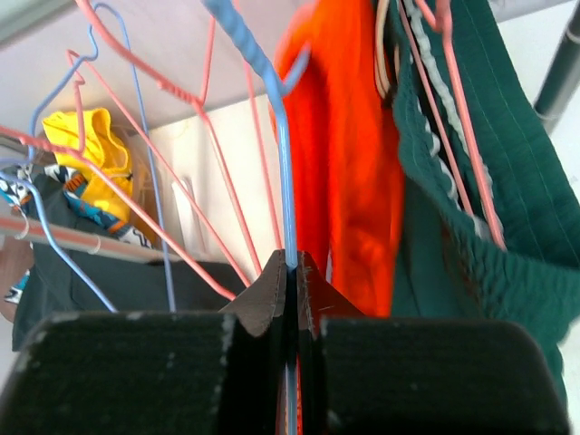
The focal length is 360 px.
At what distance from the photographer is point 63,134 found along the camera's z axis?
2.207ft

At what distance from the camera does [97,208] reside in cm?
56.0

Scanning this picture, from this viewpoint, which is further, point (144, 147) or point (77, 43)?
point (144, 147)

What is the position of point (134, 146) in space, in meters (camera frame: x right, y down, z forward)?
(-0.355, -0.123, 0.704)

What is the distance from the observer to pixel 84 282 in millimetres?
529

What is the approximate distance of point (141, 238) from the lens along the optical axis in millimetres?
570

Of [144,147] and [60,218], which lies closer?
[60,218]

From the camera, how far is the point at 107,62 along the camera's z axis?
1.891 ft

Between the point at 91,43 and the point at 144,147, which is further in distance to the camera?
the point at 144,147

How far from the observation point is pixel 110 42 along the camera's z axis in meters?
0.512

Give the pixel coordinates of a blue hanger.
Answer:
[282,163]

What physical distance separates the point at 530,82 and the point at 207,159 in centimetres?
57.8

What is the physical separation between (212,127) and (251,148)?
10.4 centimetres

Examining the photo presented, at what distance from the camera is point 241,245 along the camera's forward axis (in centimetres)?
65.0

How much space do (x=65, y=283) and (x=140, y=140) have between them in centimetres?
33.1

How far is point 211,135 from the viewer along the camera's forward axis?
726mm

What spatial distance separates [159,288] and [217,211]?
0.640ft

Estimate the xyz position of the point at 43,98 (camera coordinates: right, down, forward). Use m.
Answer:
(-0.501, -0.202, 0.641)
